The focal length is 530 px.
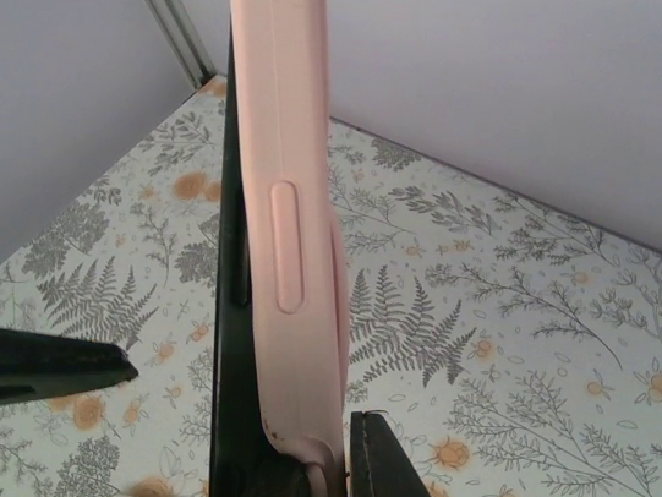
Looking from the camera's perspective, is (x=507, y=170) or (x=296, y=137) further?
(x=507, y=170)

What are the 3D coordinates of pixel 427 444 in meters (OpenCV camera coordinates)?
(0.067, 0.137, 0.362)

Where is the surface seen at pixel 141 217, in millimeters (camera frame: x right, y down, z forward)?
(-206, -34, 568)

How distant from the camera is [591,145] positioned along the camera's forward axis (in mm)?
382

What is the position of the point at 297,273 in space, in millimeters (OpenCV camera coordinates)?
(-5, 3, 72)

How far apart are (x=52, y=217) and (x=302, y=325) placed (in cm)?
68.9

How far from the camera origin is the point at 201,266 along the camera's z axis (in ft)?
1.664

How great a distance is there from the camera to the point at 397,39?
43.8 centimetres

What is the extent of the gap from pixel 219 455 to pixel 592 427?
339mm

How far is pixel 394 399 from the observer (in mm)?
386

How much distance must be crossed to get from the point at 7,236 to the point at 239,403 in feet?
2.216

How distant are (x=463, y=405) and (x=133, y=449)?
260 mm

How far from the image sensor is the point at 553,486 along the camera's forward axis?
1.081 ft

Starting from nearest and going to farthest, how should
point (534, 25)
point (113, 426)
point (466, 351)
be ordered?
1. point (534, 25)
2. point (466, 351)
3. point (113, 426)

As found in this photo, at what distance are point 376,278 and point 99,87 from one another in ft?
1.420

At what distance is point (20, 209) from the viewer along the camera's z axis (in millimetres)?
628

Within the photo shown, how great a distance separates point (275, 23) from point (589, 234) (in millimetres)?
417

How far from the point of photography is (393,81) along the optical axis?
1.584ft

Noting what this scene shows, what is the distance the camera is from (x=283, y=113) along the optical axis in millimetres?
71

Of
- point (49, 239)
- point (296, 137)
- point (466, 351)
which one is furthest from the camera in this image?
point (49, 239)

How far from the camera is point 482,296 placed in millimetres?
417

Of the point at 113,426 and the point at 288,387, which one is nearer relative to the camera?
the point at 288,387
